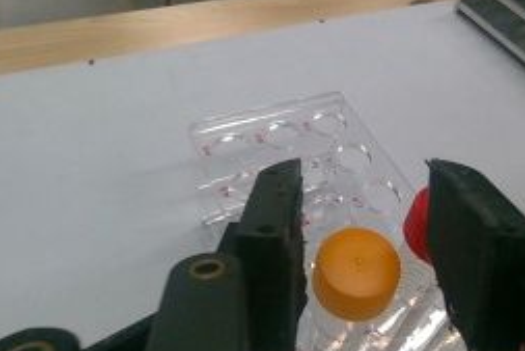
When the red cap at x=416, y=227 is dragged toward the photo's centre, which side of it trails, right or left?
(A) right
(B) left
(A) right

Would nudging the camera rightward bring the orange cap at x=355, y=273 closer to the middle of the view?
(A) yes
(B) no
(A) yes

